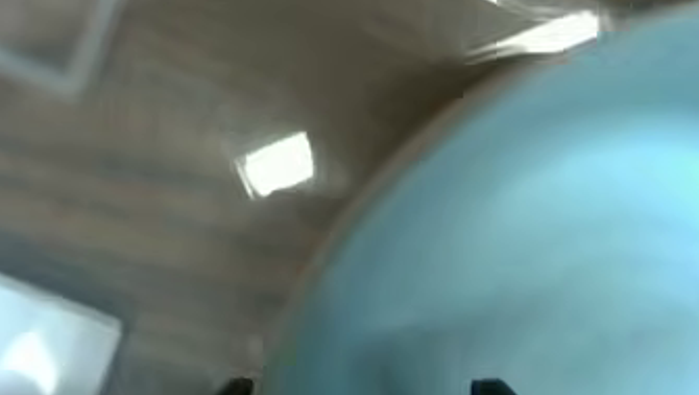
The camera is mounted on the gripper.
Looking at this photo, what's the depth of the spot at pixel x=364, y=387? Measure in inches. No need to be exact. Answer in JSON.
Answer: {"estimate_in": 5}
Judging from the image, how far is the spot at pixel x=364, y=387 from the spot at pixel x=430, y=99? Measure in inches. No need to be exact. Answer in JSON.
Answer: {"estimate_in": 2}
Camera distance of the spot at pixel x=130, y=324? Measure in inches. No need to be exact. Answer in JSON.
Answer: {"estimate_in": 6}
